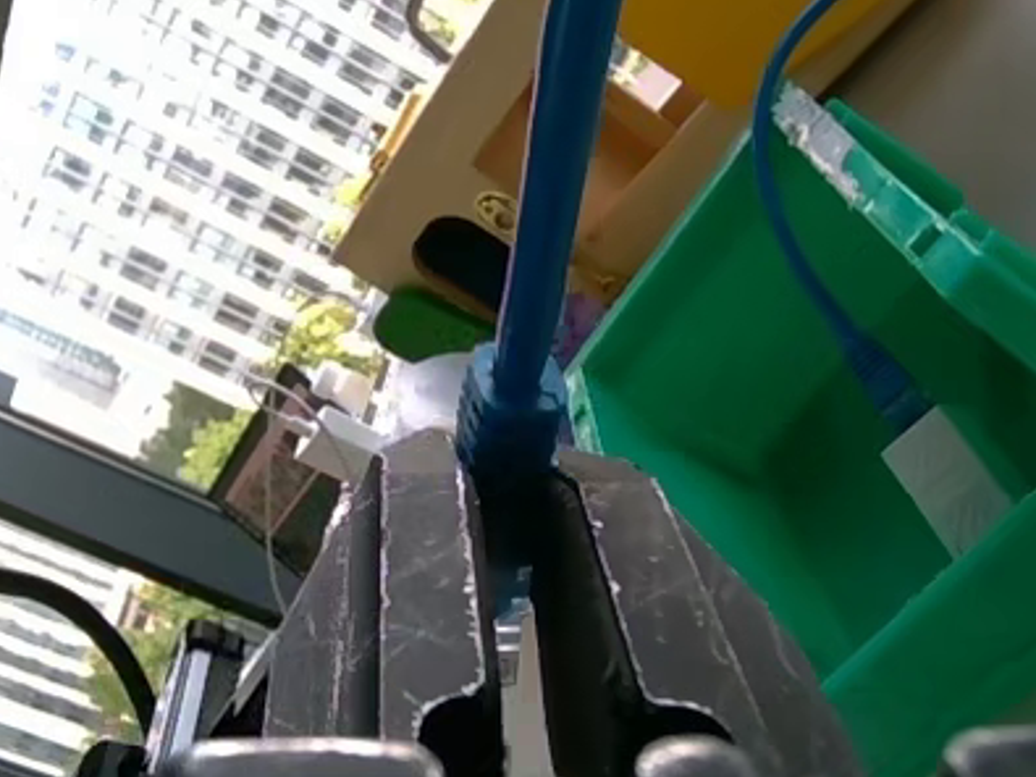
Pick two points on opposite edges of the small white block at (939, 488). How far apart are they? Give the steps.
True size: about 1.7 cm
Opposite edges: (918, 506), (978, 458)
Size in the image = sqrt((978 - 918)^2 + (506 - 458)^2) = 77 px
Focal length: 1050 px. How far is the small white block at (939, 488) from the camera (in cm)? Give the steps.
Distance from the camera = focal length * true size / size in the image = 1050 * 1.7 / 77 = 23.2 cm
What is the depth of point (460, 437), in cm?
9.1
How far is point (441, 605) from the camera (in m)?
0.069
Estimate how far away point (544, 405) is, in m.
0.086
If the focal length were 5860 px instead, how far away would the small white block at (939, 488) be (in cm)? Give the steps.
Distance from the camera = focal length * true size / size in the image = 5860 * 1.7 / 77 = 129.4 cm
